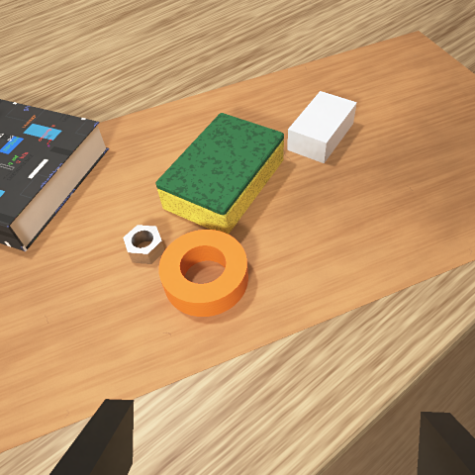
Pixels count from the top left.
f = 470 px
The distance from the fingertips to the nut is 241 mm.
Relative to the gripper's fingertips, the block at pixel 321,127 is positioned 53 mm to the right, 134 mm up and 268 mm forward.
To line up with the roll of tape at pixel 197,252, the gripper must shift left.
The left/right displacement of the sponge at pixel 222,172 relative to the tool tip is 29 mm to the left.
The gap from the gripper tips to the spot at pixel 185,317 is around 186 mm.
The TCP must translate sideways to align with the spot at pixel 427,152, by 146 mm to the right.
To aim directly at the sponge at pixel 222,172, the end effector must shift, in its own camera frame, up.
